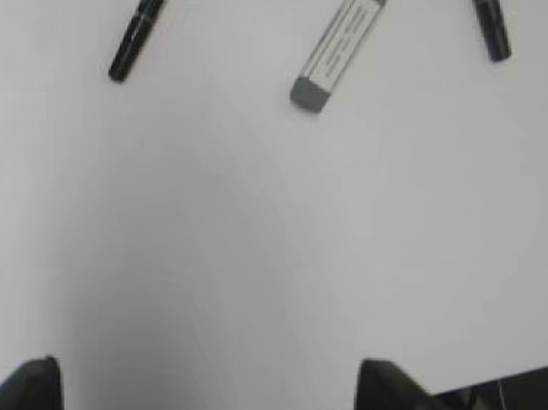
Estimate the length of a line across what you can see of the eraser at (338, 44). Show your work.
Physical size ~ 1.6 cm
Edge pixels: (323, 36), (355, 55)
Size in the image = sqrt((355 - 323)**2 + (55 - 36)**2) = 37 px
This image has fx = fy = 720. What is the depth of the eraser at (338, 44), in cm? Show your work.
Depth = focal length * physical size / size in the image = 720 * 1.6 / 37 = 31.1 cm
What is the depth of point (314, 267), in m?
0.322
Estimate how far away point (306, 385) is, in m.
0.323
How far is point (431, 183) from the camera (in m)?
0.330
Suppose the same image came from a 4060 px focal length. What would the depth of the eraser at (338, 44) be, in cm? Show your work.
Depth = focal length * physical size / size in the image = 4060 * 1.6 / 37 = 175.6 cm
